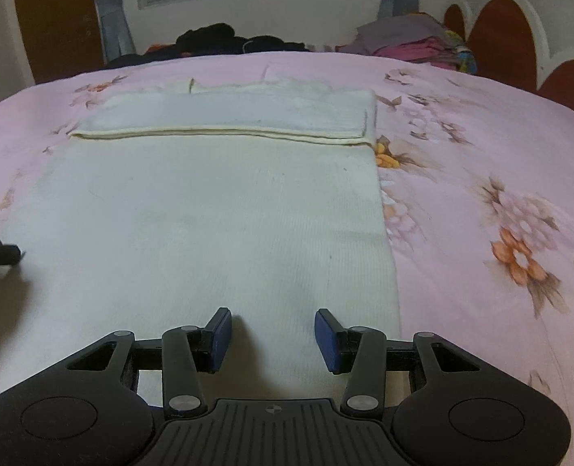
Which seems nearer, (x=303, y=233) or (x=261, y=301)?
(x=261, y=301)

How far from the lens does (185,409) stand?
0.174 ft

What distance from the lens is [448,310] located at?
17.8 cm

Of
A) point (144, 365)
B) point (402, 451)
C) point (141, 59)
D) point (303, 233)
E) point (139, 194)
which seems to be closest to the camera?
point (402, 451)

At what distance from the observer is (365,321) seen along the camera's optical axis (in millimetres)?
174

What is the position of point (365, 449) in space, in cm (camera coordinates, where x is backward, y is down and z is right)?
(-4.3, 3.9, 1.5)

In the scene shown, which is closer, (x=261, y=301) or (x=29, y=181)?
(x=261, y=301)

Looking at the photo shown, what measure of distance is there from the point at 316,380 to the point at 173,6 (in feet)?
7.482

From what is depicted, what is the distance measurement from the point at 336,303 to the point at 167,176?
0.630ft

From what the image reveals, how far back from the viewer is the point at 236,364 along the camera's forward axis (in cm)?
15.5

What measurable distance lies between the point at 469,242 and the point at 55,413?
0.878ft

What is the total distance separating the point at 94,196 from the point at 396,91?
17.81 inches

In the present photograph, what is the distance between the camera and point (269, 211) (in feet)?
0.776

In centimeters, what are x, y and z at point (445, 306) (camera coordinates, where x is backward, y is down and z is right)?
(-18.0, 4.8, 10.6)

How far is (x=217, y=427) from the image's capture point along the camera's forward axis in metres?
0.048

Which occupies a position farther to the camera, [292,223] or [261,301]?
[292,223]

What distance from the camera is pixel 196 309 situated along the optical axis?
177mm

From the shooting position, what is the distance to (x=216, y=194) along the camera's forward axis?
0.822 ft

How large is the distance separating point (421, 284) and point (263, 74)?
423mm

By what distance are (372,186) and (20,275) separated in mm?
322

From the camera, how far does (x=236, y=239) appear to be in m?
0.217

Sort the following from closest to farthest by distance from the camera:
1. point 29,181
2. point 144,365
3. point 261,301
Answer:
point 144,365
point 261,301
point 29,181

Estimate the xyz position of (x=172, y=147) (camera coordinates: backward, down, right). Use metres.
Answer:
(-0.304, -0.094, -0.123)
